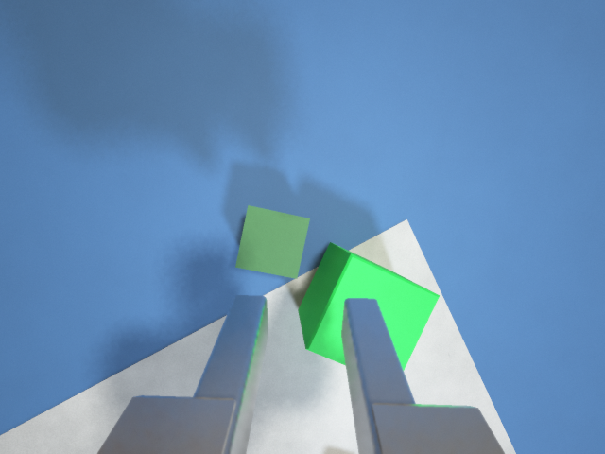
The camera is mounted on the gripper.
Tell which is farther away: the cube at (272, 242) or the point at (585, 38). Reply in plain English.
I'd go with the point at (585, 38).

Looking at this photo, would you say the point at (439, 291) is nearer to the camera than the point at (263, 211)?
no

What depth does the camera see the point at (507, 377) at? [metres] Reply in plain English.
Roughly 0.186 m.

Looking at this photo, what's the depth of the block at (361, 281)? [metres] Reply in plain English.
I'd say 0.119 m.

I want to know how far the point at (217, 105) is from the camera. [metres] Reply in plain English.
0.156 m, roughly.

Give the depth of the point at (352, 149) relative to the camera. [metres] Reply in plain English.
That's 0.166 m.

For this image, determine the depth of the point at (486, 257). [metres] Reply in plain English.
0.179 m or so.

